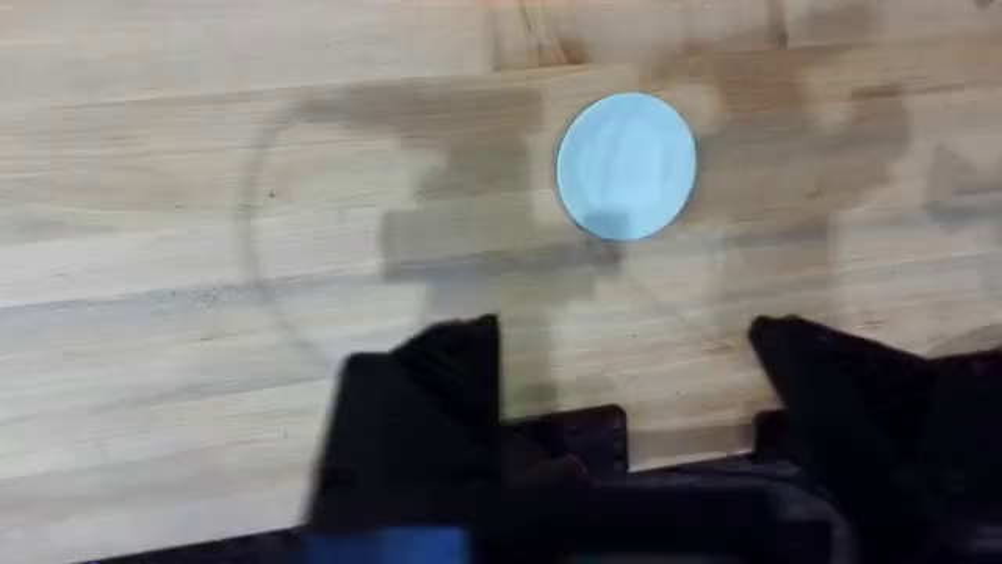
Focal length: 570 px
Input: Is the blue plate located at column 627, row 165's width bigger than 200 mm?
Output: no
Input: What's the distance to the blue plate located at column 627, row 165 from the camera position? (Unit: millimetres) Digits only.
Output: 458
